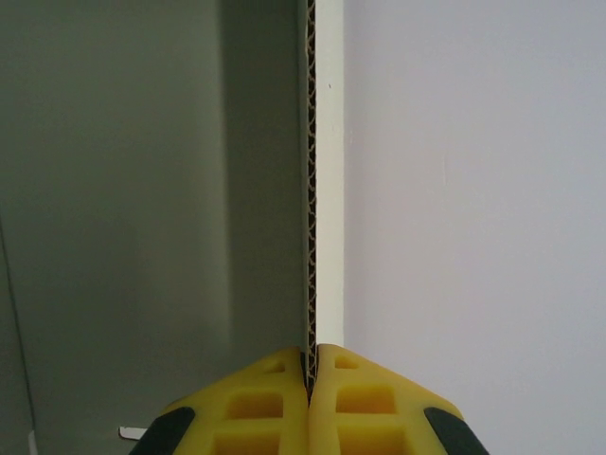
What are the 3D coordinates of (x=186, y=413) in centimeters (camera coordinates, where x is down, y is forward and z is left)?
(3.2, 6.3, 2.0)

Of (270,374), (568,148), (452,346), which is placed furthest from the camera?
(452,346)

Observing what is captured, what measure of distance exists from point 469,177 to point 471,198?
0.97 inches

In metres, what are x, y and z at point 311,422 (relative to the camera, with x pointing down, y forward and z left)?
(0.032, 0.060, -0.001)

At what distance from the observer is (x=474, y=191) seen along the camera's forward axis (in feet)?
1.419

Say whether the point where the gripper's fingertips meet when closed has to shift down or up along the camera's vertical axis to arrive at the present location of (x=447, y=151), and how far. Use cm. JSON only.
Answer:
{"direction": "up", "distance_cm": 12.5}

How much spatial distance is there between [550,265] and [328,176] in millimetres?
274

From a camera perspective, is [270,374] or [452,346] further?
[452,346]

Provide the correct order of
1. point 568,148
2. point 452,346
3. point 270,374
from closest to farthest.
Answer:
point 270,374, point 568,148, point 452,346

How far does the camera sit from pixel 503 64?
0.404 m

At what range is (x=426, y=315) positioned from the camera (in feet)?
1.541

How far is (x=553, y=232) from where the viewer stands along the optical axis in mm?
414

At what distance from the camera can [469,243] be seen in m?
0.442

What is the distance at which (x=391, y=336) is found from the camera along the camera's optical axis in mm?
489

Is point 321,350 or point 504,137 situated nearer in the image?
point 321,350

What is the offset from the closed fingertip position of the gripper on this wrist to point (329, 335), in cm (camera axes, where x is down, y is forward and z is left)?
(9.7, 35.9, -3.0)

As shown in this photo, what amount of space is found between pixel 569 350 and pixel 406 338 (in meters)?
0.184

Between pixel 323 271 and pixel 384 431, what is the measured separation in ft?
1.181

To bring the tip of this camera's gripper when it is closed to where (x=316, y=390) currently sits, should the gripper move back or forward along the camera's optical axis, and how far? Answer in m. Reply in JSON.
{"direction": "back", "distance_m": 0.026}

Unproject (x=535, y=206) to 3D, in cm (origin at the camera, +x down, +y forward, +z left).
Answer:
(-2.3, 41.5, -26.1)

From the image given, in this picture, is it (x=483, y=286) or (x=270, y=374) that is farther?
(x=483, y=286)

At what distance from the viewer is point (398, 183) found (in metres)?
0.459

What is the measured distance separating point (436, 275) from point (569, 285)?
0.145 m

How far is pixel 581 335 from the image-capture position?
16.54 inches

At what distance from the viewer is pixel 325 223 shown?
419 mm

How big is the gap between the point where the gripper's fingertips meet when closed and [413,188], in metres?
0.393

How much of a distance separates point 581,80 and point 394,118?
19.5 centimetres
